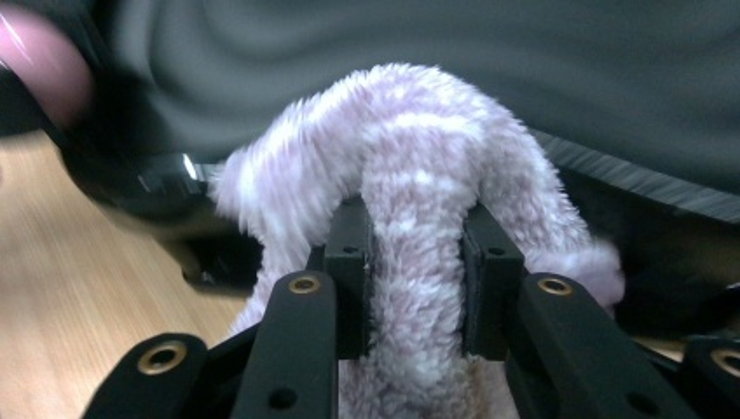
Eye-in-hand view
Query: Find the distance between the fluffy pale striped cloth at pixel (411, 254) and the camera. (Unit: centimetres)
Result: 8.6 cm.
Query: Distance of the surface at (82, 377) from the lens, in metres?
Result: 0.186 m.
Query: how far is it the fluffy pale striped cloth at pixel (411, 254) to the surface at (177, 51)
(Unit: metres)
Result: 0.125 m.
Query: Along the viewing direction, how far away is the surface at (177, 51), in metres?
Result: 0.146 m.
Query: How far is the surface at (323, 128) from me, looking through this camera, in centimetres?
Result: 9.5 cm.
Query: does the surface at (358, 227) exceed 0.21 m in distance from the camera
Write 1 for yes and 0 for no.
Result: 0
